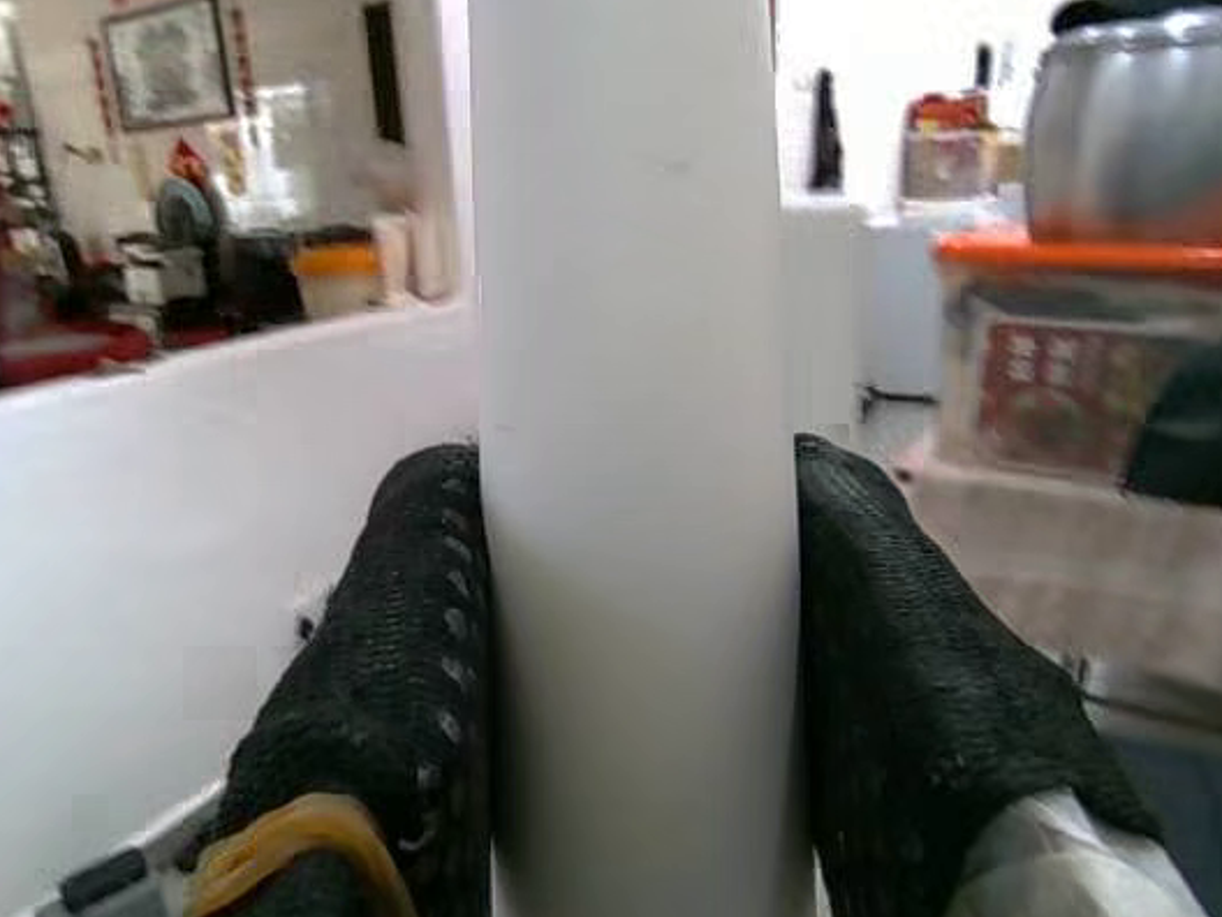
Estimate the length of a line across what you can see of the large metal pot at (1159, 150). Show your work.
Real size ~ 21.3 cm
Endpoints: (1159, 19), (1159, 241)
Size in pixels = 241 - 19 = 222 px
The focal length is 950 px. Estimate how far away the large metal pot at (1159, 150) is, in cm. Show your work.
Depth = focal length * real size / size in pixels = 950 * 21.3 / 222 = 91.1 cm
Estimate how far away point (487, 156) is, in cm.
7.7
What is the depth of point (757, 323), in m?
0.076
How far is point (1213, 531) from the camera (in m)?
0.918
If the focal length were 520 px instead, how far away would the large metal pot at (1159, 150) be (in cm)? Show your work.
Depth = focal length * real size / size in pixels = 520 * 21.3 / 222 = 49.9 cm
